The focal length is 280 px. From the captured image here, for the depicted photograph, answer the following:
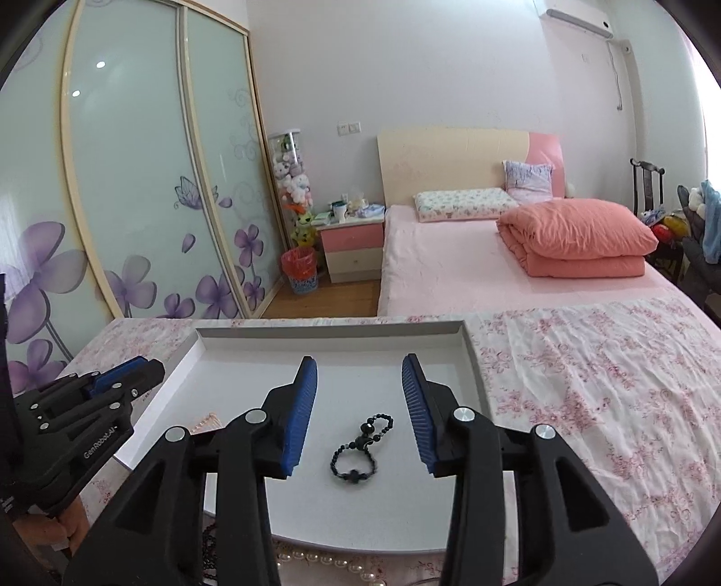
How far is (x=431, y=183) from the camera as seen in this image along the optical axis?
74.20 inches

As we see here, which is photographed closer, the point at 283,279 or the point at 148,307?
the point at 148,307

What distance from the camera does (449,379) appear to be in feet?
0.781

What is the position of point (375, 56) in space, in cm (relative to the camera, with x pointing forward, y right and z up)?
(151.1, 11.7, 175.1)

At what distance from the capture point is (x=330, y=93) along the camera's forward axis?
1.698 m

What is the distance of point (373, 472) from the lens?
0.169 meters

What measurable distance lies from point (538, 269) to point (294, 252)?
1632 mm

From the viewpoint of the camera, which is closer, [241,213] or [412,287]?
[412,287]

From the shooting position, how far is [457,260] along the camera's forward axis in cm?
113.8

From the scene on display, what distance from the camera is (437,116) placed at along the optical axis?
1.698 meters

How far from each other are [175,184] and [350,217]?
1.167 metres

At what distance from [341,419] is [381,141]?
199.3 centimetres

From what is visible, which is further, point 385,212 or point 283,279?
point 283,279

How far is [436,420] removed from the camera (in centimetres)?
7.8

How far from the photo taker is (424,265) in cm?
114.4

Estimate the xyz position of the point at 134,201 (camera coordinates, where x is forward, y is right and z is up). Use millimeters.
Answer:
(839, -951, 385)

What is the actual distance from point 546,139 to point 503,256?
1.402m
